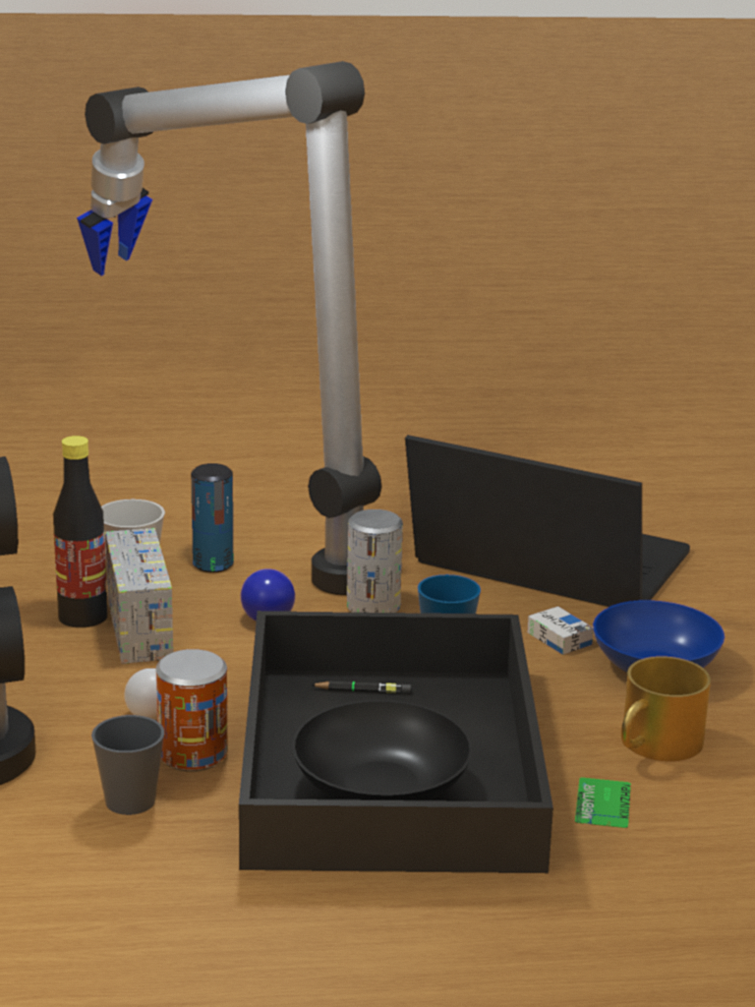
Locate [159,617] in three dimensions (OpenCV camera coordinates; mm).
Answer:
(-252, 131, 2162)

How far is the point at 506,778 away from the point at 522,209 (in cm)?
229.3

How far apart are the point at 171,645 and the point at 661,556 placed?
674mm

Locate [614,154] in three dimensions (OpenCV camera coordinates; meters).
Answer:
(0.576, -0.846, 4.540)

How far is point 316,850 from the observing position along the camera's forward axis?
5.908 feet

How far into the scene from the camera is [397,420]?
2902 millimetres

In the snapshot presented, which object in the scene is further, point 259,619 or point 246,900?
point 259,619

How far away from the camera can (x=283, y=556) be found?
2.450 m

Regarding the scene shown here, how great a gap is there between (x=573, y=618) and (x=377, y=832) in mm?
549

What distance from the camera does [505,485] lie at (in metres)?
2.296

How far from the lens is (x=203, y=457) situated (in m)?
2.748

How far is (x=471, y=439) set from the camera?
9.312ft

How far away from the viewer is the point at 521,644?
2084 millimetres

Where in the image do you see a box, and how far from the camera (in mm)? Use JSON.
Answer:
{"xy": [139, 595], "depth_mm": 2145}

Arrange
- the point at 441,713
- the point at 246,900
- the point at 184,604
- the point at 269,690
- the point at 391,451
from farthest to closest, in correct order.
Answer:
the point at 391,451 > the point at 184,604 > the point at 269,690 > the point at 441,713 > the point at 246,900

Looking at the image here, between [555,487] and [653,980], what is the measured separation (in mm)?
742

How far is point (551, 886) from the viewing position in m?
1.796

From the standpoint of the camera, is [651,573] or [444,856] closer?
[444,856]

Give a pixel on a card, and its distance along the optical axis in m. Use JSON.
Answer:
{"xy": [603, 802], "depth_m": 1.930}
